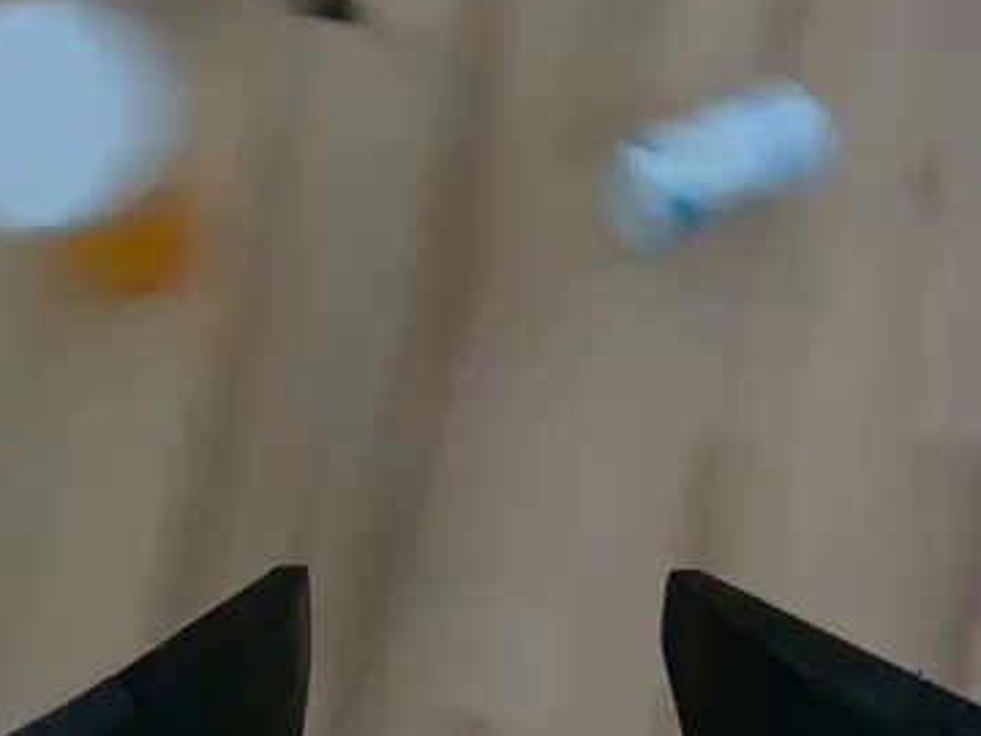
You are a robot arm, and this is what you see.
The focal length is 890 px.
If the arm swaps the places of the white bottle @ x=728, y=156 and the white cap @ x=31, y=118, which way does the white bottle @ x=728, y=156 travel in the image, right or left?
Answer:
left
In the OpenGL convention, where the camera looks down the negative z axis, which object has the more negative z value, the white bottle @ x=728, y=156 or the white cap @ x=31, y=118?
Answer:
the white bottle
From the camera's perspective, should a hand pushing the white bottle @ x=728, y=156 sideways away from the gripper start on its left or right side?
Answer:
left
